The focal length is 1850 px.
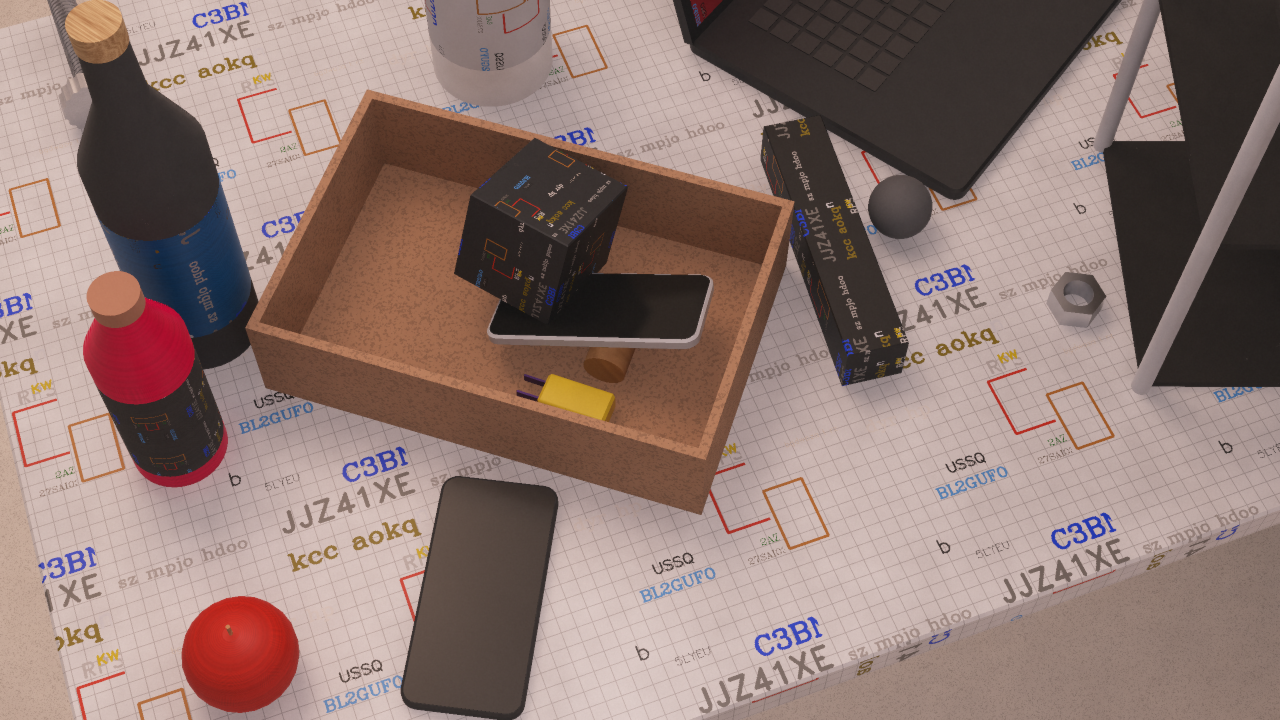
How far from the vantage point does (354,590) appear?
3.751 ft

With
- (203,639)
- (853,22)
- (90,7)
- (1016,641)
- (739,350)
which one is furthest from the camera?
(1016,641)

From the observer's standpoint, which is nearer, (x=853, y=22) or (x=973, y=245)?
(x=973, y=245)

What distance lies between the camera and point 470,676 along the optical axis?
3.630 ft

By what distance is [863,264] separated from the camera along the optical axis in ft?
4.011

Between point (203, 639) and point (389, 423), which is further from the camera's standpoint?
point (389, 423)

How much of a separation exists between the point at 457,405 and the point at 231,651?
205 mm

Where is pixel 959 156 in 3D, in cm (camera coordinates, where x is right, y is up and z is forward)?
(22.5, 14.3, 130.3)

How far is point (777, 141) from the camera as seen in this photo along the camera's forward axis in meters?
1.274

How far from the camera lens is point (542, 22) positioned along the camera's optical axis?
129.7 centimetres

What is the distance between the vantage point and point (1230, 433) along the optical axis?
3.949 feet

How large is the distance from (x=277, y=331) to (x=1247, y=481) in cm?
62.4

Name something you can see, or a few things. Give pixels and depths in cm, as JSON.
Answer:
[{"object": "nut", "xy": [1079, 288], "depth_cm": 125.1}, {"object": "phone", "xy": [616, 314], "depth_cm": 119.3}]

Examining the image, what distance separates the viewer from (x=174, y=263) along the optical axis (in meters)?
1.118

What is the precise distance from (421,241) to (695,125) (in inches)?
8.55

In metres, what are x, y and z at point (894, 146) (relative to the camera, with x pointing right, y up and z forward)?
(0.180, 0.151, 1.307)

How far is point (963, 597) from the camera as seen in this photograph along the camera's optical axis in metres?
1.143

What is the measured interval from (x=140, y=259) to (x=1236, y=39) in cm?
69.1
